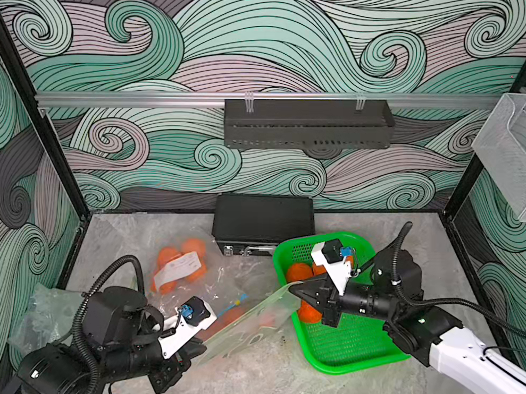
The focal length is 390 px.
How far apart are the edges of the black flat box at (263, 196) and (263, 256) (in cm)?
21.3
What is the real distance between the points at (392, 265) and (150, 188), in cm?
87.3
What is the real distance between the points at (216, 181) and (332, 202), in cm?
38.1
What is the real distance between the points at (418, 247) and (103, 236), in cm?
94.8
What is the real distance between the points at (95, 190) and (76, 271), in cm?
27.6
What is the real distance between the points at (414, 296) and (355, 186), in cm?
67.7
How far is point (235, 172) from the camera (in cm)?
117.7
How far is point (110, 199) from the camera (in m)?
1.25
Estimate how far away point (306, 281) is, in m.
0.70
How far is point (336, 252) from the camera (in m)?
0.62
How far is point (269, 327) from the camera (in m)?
0.85
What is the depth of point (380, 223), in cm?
121.4
